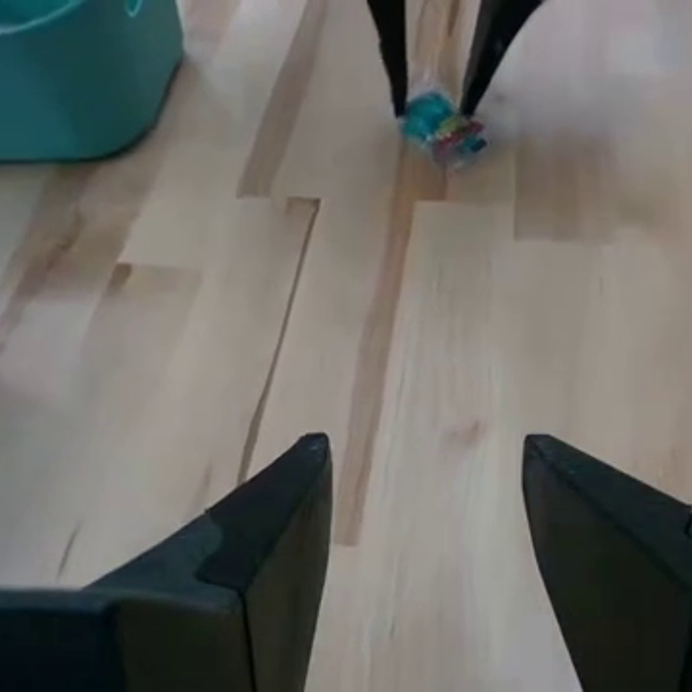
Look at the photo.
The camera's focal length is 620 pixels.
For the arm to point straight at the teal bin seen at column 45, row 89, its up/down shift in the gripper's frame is 7.1 centimetres up.
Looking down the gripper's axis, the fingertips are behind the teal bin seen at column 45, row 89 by 20.0 centimetres.
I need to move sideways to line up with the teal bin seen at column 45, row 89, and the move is 15.6 centimetres left.
